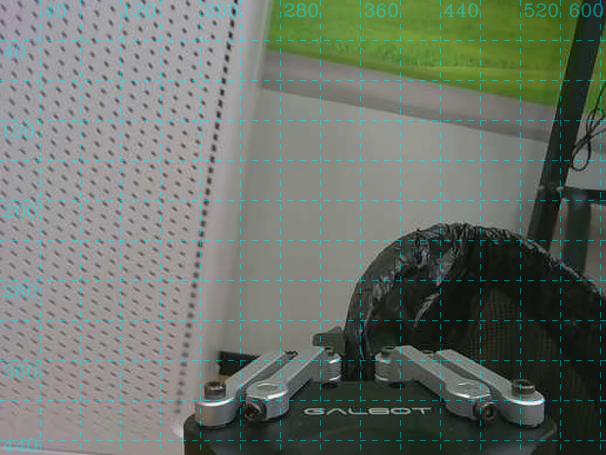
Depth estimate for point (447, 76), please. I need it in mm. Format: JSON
{"result_mm": 1069}
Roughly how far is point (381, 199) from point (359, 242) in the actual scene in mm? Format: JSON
{"result_mm": 117}
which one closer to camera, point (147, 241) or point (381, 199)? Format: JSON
{"result": "point (147, 241)"}
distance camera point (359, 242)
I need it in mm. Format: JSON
{"result_mm": 1115}
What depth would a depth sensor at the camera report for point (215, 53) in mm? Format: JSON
{"result_mm": 580}
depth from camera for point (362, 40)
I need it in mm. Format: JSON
{"result_mm": 1052}
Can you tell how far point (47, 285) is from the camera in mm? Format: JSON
{"result_mm": 607}
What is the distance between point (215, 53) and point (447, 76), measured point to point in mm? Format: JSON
{"result_mm": 678}
